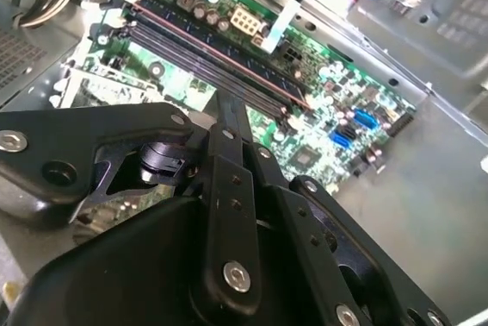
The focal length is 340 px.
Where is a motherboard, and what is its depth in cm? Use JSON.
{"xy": [190, 34], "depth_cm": 21.6}
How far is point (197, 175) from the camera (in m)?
0.102
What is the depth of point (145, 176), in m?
0.107
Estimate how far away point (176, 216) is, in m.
0.080
